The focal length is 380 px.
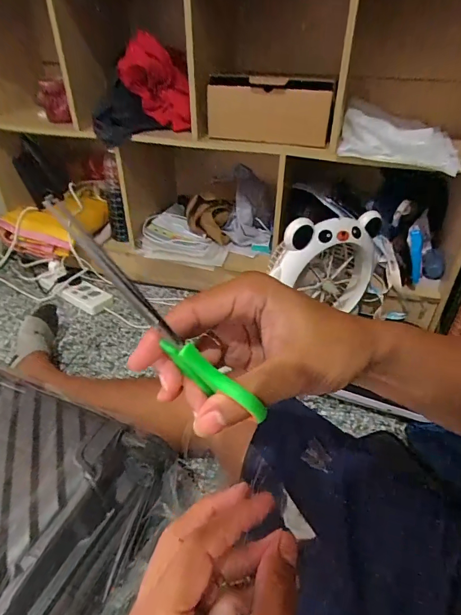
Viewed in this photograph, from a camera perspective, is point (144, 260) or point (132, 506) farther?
point (144, 260)

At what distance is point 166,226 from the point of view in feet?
3.487

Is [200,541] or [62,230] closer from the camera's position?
[200,541]

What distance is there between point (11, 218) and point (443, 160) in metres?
1.057

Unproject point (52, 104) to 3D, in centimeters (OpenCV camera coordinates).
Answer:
(-44.4, -50.6, 93.6)

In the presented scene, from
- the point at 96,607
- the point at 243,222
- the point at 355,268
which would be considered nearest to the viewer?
the point at 96,607

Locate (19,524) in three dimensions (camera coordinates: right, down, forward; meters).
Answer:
(-0.196, 0.202, 0.349)

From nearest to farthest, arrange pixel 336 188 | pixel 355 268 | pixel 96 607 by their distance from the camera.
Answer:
pixel 96 607
pixel 355 268
pixel 336 188

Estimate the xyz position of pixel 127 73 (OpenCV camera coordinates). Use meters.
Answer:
(-0.231, -0.524, 0.844)

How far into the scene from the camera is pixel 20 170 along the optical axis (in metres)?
1.052

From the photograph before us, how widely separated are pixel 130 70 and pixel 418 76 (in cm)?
61.7

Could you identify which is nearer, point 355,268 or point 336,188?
point 355,268

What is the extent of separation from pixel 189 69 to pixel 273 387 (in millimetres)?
796

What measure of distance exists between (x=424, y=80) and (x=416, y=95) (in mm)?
77

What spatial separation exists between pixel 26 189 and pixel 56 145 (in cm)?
16.6

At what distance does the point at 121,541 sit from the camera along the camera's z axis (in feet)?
1.369

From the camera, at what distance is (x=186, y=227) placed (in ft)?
3.474

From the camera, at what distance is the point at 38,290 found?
1044 mm

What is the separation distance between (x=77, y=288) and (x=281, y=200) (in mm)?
581

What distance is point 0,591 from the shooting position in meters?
0.309

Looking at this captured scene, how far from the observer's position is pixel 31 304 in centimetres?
99.5

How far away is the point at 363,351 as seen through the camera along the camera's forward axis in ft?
0.754

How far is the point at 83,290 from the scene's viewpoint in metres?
1.005
